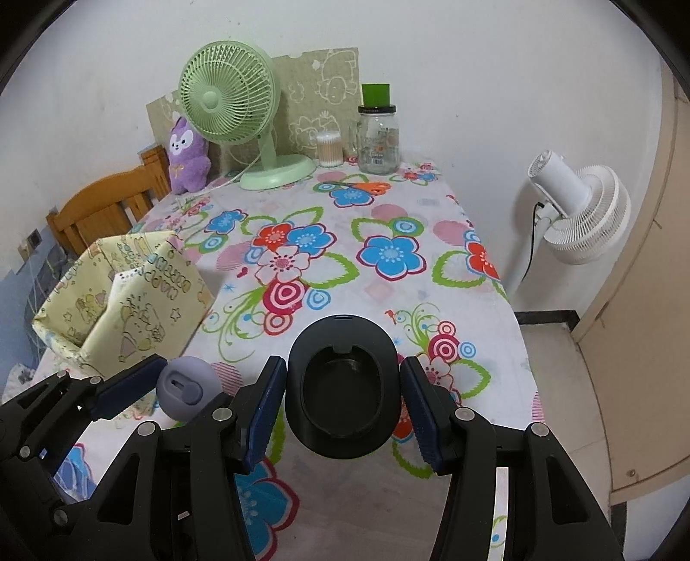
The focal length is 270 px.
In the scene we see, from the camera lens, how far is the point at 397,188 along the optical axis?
0.44m

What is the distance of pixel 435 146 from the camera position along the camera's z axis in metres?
0.56

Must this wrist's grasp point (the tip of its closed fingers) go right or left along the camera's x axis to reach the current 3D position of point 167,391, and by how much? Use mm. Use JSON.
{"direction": "left", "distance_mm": 97}

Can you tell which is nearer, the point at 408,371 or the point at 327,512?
the point at 408,371

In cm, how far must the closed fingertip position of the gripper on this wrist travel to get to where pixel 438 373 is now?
11.1

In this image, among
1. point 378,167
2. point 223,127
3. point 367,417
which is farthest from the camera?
point 378,167

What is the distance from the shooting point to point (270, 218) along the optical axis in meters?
0.40

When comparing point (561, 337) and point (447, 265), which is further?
point (561, 337)

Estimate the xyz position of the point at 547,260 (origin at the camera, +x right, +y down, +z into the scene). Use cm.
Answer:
(77.4, -13.3, 78.0)

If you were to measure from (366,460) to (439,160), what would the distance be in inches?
26.33

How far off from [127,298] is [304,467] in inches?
7.45

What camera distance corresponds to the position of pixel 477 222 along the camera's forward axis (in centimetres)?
70.3

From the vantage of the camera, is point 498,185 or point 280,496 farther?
point 498,185

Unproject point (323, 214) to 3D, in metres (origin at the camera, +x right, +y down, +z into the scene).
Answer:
(-0.030, -0.124, 0.394)

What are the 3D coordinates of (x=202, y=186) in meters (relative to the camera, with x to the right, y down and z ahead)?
(-0.359, -0.277, 0.568)

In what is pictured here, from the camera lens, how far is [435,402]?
0.274ft

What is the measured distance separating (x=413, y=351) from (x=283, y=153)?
0.60 m

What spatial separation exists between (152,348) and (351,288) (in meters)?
0.21

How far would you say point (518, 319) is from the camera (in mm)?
1031

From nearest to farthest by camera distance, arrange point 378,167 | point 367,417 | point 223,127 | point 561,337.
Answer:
point 367,417, point 223,127, point 378,167, point 561,337

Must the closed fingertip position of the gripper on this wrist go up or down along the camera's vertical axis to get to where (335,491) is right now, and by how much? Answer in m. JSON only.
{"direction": "down", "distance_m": 0.098}

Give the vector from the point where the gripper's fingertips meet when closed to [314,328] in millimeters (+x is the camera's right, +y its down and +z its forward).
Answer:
(-16, -20, 8)

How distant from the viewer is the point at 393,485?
0.15 metres

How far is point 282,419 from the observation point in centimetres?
18.7

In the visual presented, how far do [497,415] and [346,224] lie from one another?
0.992 ft

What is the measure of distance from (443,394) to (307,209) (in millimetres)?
377

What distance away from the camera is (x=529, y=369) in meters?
0.19
